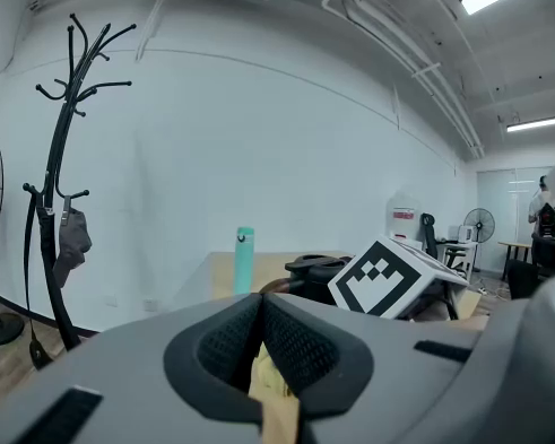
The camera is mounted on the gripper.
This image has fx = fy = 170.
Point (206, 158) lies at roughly 97.8 centimetres from the camera.
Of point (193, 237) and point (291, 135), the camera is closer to point (193, 237).
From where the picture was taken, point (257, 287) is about 62.6 centimetres away.
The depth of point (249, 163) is 109.8 centimetres.
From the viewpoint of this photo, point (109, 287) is 78.0 centimetres away.
